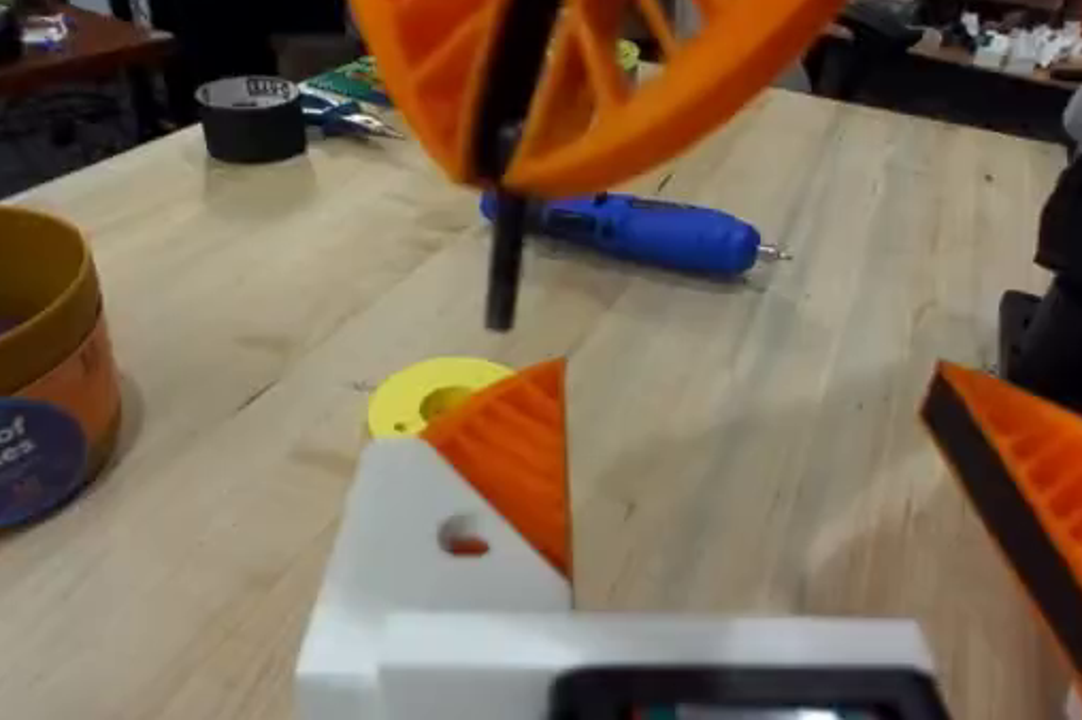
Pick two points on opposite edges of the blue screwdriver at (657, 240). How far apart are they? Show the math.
Physical span ≈ 4.2 cm
Edges: (654, 262), (663, 203)
Span in pixels = sqrt((663 - 654)^2 + (262 - 203)^2) = 60 px
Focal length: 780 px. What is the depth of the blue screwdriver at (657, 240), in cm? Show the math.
Depth = focal length * physical span / span in pixels = 780 * 4.2 / 60 = 54.6 cm
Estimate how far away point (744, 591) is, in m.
0.344
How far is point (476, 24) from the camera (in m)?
0.098
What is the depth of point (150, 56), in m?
1.493
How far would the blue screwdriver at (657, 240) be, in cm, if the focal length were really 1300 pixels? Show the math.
Depth = focal length * physical span / span in pixels = 1300 * 4.2 / 60 = 91.0 cm
